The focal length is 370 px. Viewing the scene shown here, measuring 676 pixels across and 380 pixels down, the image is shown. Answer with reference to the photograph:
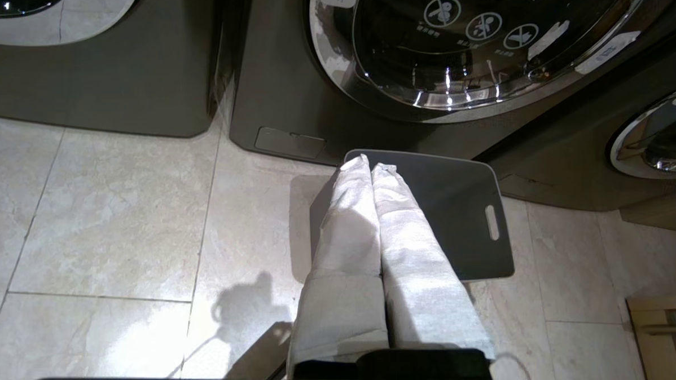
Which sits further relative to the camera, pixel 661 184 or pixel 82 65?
pixel 661 184

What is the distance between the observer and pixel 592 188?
113.5cm

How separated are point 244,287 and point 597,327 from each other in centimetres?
112.6

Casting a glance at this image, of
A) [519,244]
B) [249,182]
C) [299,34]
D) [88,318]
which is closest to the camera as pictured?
[299,34]

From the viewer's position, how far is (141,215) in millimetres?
836

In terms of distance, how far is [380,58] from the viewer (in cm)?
64.4

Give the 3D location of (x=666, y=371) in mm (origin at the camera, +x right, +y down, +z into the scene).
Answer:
(1015, 563, 1128)

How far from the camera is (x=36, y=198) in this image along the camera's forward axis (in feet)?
2.558

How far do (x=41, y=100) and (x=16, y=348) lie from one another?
1.590 feet

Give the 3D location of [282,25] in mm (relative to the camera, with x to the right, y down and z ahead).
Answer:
(-87, -257, 569)

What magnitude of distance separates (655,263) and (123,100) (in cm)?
183.4

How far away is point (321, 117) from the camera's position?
806mm

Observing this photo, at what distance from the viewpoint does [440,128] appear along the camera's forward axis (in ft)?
2.810

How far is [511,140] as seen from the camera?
3.225 feet

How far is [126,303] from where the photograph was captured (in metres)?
0.764

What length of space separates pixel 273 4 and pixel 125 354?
0.720m

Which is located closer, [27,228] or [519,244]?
[27,228]

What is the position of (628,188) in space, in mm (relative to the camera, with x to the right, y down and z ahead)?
(899, -6, 1125)

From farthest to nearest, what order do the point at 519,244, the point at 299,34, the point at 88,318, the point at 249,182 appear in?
the point at 519,244
the point at 249,182
the point at 88,318
the point at 299,34

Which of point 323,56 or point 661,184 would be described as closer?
point 323,56

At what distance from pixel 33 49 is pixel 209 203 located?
1.445 ft

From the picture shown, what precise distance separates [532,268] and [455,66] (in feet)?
2.635

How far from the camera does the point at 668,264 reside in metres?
1.416
